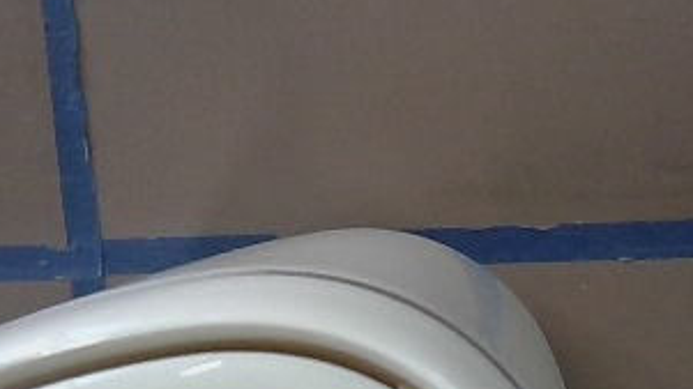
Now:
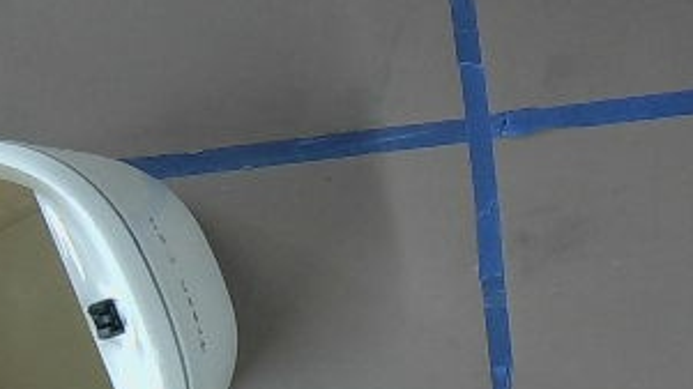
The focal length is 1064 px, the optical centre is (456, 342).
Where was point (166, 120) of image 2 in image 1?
[507, 175]
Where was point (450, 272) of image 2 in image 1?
out of view
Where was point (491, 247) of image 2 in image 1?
out of view
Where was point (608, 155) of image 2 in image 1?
out of view
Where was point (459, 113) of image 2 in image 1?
out of view
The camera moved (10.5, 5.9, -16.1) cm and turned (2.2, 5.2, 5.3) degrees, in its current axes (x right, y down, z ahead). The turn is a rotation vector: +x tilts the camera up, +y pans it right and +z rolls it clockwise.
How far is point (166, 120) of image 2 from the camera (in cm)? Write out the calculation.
Same point in image 1: (507, 175)
Lens distortion: small
With the camera's turn undone = (507, 175) rotated by (-2.2, -5.2, -5.3) degrees = (397, 217)
Disparity in x = 397 - 166 = 231 px
Pixels from centre = 397 - 456 = -59 px
Depth = (focal length · move right - pixels from centre · move ahead) / disparity = (1064 · 10.5 - (-59) · (-16.1)) / 231 = (11172 - 949.9) / 231 = 10222.1 / 231 = 44.3 cm
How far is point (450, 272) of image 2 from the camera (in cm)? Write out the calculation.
Same point in image 1: out of view, so can't triangulate
Depth ≈ 45.4 cm
